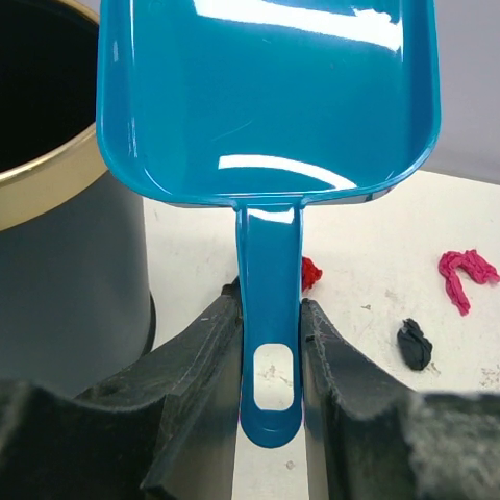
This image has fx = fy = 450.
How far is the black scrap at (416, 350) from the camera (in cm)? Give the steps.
Real size ~ 4.5 cm
Edge pixels: (401, 328), (426, 364)
Apparent size = sqrt((426 - 401)**2 + (364 - 328)**2) = 44 px
Depth = focal length * real size / apparent size = 450 * 4.5 / 44 = 46.0 cm
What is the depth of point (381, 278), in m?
0.549
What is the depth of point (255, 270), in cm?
13.5
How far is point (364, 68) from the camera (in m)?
0.160
